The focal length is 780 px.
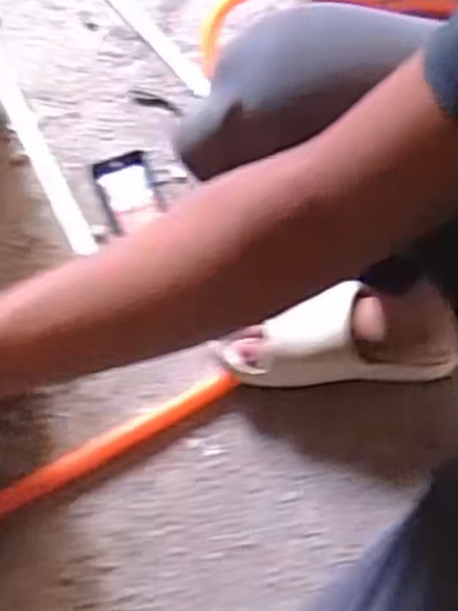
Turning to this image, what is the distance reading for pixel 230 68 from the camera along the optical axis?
0.442 metres

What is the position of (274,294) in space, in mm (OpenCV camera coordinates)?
(24, -7, 407)

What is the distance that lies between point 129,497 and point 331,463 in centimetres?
20.4

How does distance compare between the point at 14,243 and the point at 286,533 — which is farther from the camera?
the point at 14,243

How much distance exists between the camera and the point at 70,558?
0.793 metres

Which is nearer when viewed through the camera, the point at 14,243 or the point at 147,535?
the point at 147,535

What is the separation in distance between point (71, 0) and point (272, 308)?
75.6 cm

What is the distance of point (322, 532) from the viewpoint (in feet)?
2.645

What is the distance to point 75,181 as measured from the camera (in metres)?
0.918

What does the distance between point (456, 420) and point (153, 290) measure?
52.1cm

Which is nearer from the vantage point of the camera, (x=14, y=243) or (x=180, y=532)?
(x=180, y=532)

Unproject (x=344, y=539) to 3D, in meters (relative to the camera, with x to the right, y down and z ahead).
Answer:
(0.113, 0.222, 0.803)

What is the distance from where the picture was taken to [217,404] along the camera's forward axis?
2.741ft

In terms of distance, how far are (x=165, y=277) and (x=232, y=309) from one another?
0.130 feet

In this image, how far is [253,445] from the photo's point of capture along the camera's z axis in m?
0.828

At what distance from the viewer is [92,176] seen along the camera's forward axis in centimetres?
91.6

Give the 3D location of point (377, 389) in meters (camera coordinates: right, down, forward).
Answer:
(0.156, 0.084, 0.833)

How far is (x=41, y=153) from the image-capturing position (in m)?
0.927

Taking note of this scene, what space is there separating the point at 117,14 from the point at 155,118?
0.582 ft

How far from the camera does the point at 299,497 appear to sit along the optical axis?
2.676ft

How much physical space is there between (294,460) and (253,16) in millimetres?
546
